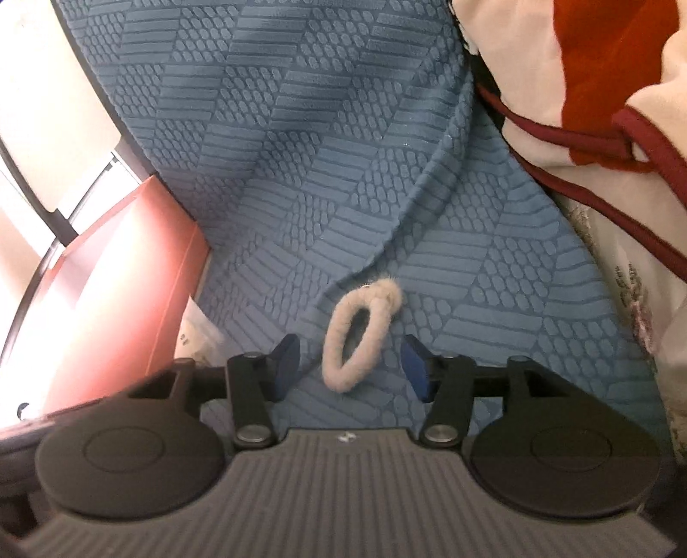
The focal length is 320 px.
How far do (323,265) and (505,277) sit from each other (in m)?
0.159

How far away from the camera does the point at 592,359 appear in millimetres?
145

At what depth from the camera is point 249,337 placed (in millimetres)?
283

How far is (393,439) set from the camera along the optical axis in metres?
0.055

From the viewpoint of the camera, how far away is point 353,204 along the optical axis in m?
0.308

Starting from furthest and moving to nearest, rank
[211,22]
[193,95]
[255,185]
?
1. [255,185]
2. [193,95]
3. [211,22]

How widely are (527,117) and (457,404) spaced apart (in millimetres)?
205

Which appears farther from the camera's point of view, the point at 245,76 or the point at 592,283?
the point at 245,76

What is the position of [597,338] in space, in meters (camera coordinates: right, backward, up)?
(0.147, -0.147, -0.042)

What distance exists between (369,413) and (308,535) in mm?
171

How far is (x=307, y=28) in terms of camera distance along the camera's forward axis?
22.9cm

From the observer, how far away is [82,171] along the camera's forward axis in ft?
1.128

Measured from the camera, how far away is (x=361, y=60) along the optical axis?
0.249m

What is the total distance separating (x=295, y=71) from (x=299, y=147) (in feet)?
0.267

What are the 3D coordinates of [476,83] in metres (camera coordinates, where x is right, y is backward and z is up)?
(0.118, -0.249, 0.174)

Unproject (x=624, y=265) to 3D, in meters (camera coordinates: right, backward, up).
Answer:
(0.166, -0.141, 0.002)

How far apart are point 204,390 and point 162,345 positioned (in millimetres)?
262

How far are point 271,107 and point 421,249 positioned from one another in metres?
0.196

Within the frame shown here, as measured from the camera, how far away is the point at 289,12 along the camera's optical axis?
21.5cm

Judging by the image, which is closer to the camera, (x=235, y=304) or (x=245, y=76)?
(x=245, y=76)

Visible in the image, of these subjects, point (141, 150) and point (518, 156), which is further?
point (141, 150)

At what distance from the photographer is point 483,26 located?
6.85 inches

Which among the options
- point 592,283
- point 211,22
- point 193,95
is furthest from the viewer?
point 193,95
